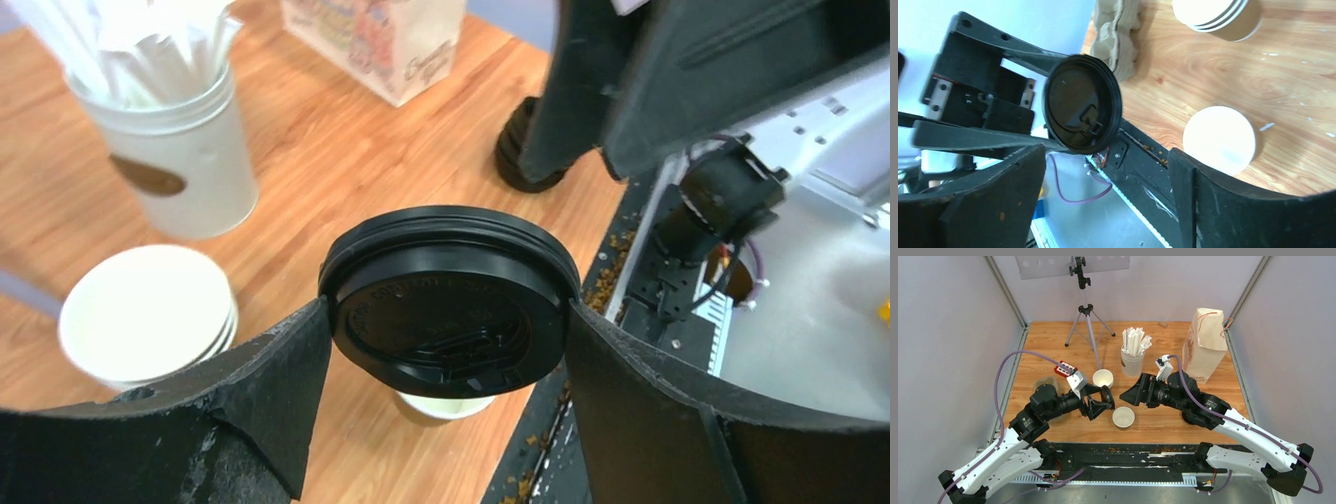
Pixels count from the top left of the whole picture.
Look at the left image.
**Question:** I'm about to grab the round black lid at (450, 300). How wide is it? Use a full sentence.
**Answer:** Edge to edge, the round black lid at (450, 300) spans 7.1 cm.

**Question:** How far into the scene is the round black lid at (450, 300), counting from the camera? Use a full sentence.
**Answer:** The round black lid at (450, 300) has a depth from the camera of 13.3 cm.

